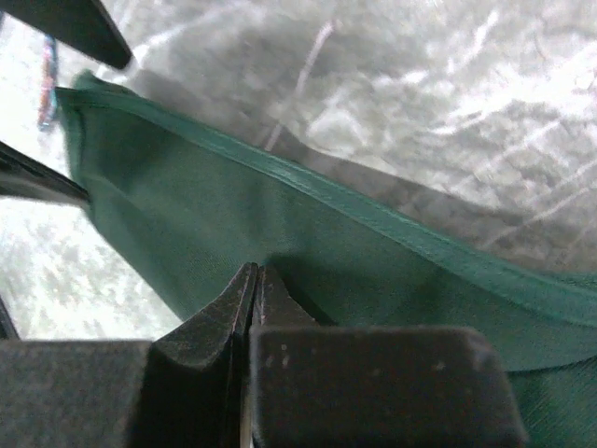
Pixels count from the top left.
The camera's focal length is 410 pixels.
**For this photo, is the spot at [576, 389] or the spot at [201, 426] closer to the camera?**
The spot at [201, 426] is in front.

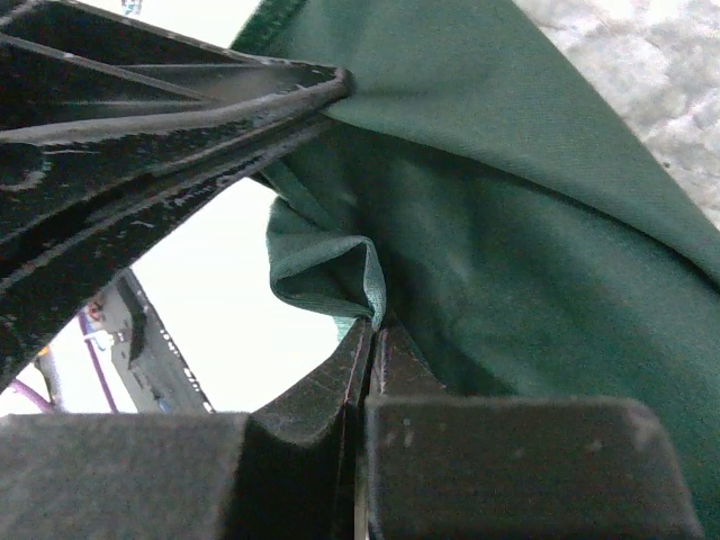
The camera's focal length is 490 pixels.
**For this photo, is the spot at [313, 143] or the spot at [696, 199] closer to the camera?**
The spot at [696, 199] is in front.

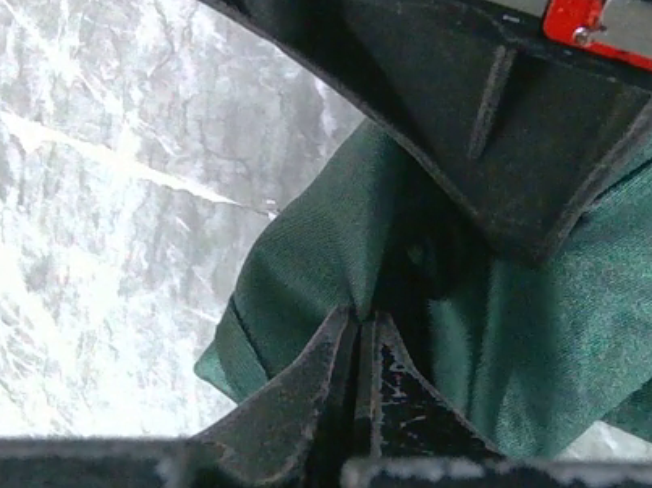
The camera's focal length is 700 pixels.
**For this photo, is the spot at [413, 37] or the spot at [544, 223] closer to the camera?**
The spot at [413, 37] is in front.

